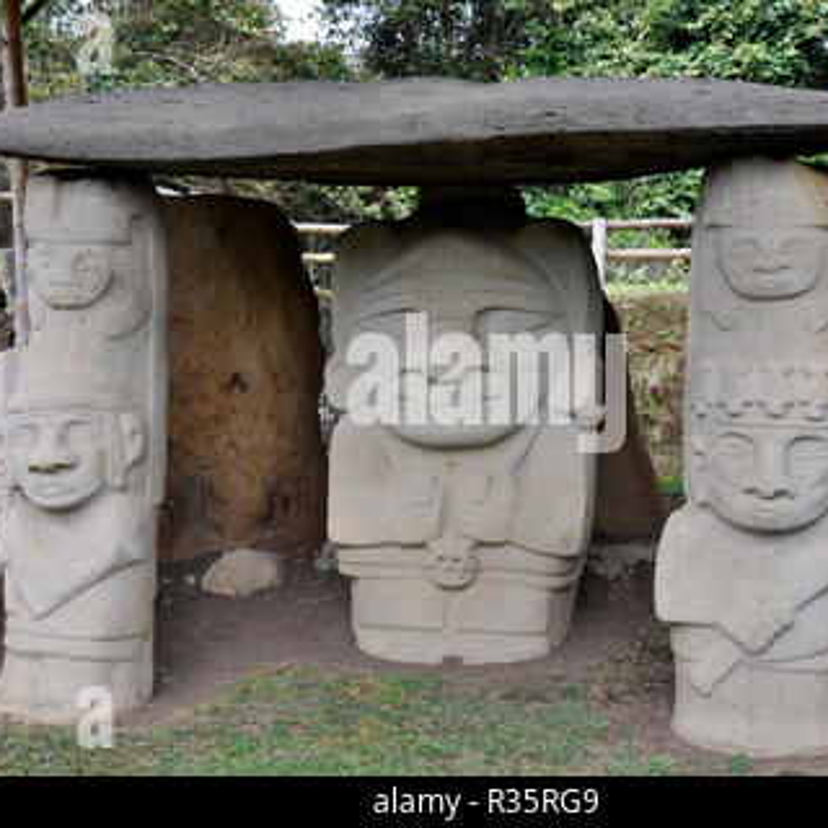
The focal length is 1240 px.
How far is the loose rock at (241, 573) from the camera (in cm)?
611.3
